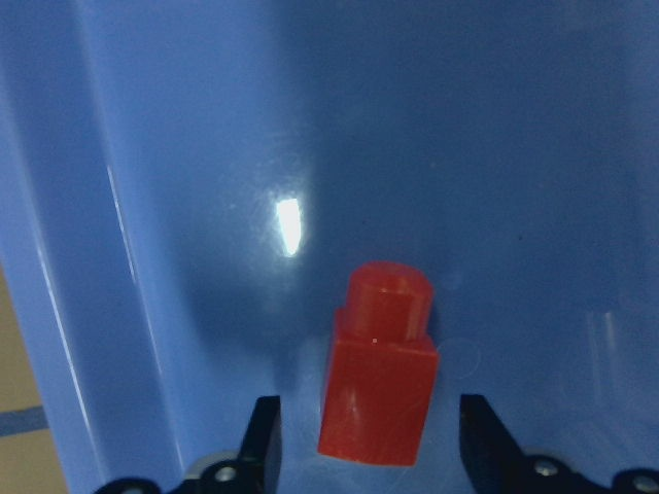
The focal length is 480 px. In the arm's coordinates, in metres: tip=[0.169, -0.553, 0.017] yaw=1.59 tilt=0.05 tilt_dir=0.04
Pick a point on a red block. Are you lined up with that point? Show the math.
Red block: pixel (385, 357)
Spot straight below the gripper: (369, 420)
Error right in the image ≈ 0.005 m
Error up in the image ≈ 0.028 m
Image right, in the arm's axes = (cos(yaw), sin(yaw)) = (cos(1.59), sin(1.59)) = (-0.019, 1.000)
Image up, in the arm's axes = (-sin(yaw), cos(yaw)) = (-1.000, -0.019)
Move = error right × image right + error up × image up = 0.005 × (-0.019, 1.000) + 0.028 × (-1.000, -0.019) = (-0.028, 0.004) m
New position = tip + move = (0.169, -0.553) + (-0.028, 0.004) = (0.141, -0.549) m
Length of the move = √((-0.028)² + 0.004²) = 0.028 m
Lined up (within 0.02 m)? 0.028 ≥ 0.02, so no
